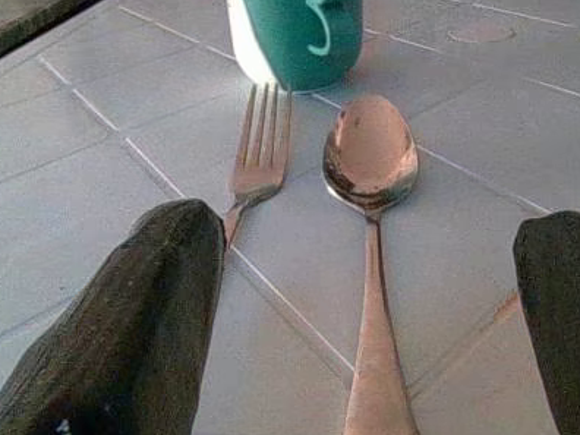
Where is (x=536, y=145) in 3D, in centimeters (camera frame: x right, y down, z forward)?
(11.4, -3.3, 26.9)

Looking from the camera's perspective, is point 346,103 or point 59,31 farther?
point 59,31

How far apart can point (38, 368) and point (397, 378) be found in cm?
11.7

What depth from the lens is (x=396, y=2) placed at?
50.9 centimetres

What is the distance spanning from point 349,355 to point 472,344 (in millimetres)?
36

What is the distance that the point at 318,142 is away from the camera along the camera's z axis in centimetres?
28.9

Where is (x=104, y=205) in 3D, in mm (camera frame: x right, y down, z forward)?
(-80, -5, 257)

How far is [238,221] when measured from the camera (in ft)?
0.776

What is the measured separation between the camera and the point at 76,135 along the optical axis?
325 mm

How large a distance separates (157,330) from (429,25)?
0.423 meters

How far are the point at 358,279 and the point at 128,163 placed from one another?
142 mm

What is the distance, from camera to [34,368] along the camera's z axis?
0.208 ft

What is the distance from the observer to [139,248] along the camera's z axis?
0.265 feet

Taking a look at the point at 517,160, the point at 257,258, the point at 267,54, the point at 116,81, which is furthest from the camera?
the point at 116,81

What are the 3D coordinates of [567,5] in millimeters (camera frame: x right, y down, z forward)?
(223, -170, 463)

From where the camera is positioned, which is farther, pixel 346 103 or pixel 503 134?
pixel 346 103

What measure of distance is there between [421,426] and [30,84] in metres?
0.366

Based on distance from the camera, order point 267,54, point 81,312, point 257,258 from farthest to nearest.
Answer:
point 267,54, point 257,258, point 81,312

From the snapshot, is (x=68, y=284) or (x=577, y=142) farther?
(x=577, y=142)

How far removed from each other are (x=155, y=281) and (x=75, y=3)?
2.270ft

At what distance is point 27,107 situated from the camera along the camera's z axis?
1.213ft

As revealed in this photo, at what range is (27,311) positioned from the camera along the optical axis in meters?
0.202

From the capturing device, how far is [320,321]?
0.186 meters
